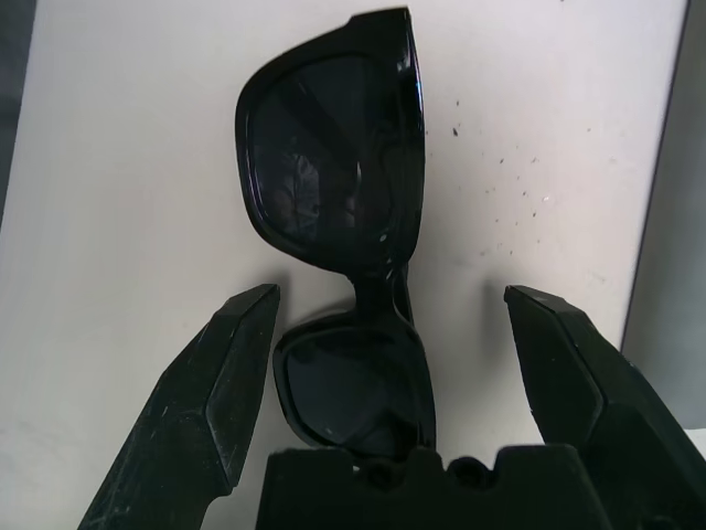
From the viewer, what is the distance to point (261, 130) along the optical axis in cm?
11.6

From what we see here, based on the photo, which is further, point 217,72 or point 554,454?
point 217,72

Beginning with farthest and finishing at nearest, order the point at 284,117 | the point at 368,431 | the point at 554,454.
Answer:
the point at 368,431, the point at 284,117, the point at 554,454

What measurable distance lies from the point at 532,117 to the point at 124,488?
13.7cm

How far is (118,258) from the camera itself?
0.441 ft

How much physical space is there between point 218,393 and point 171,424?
10mm

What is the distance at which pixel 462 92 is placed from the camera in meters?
0.128

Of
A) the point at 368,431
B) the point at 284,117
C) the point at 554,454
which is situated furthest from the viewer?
the point at 368,431

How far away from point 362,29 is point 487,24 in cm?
4.1

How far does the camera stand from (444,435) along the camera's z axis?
172mm

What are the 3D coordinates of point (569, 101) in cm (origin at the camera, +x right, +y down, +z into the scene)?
(6.7, -4.9, 13.2)

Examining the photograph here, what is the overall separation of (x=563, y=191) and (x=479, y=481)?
0.361 feet

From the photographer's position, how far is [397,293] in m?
0.131

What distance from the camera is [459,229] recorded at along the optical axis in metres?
0.143

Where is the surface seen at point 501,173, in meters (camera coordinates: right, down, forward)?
(0.048, -0.028, 0.138)

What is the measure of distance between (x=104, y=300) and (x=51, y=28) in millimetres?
77

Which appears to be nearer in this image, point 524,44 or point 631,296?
point 524,44

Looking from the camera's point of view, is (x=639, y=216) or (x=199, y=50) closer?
(x=199, y=50)

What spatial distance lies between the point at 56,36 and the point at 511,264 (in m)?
0.148

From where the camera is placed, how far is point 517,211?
143 mm

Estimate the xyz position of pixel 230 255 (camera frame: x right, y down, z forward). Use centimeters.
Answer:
(-3.7, -0.2, 13.8)

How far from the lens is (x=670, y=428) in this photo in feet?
0.234

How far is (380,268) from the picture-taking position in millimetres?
124
